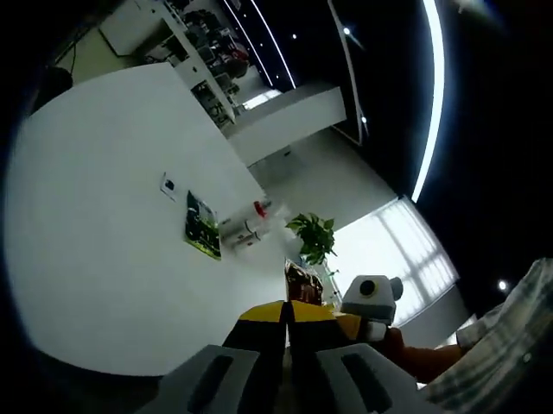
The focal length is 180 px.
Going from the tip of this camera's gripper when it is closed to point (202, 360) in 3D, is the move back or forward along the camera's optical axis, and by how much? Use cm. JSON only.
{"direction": "back", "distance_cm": 7.7}

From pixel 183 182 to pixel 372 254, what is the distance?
2658 millimetres

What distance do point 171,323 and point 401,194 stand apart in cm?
337.3

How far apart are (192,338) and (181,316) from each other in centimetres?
3.6

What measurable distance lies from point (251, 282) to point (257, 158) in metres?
2.952

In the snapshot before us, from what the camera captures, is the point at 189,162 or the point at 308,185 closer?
the point at 189,162

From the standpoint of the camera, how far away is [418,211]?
8.138ft

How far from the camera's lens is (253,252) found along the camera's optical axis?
0.629m

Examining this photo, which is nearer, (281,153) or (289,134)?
(289,134)

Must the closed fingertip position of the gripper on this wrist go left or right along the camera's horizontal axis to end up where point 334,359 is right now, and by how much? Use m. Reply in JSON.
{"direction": "right", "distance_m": 0.021}

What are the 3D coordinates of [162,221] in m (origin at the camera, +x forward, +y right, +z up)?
(0.270, -0.215, -0.007)

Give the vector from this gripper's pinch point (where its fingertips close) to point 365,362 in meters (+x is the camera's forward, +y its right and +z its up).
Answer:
(-0.079, 0.032, -0.002)

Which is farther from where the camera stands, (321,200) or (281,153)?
(281,153)

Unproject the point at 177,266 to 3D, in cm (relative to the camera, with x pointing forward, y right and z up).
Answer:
(25.7, -17.7, -8.0)

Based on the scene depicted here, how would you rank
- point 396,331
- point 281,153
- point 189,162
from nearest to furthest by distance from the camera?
point 396,331 < point 189,162 < point 281,153

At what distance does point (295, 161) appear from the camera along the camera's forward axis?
3.693m

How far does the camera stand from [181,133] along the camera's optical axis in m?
0.477

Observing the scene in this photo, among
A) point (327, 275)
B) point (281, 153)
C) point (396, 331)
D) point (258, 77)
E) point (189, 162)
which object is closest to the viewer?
point (396, 331)

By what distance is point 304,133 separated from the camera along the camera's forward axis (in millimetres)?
3014

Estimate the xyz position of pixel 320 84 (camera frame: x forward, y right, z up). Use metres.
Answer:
(2.673, 0.652, 2.472)

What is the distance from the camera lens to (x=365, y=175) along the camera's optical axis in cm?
308.3

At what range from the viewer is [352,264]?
98.13 inches

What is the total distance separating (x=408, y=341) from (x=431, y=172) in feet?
8.016

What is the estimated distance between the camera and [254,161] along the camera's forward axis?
3.180 meters

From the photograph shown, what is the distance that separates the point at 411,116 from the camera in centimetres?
188.2

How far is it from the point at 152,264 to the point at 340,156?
3.729m

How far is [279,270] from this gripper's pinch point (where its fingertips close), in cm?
71.8
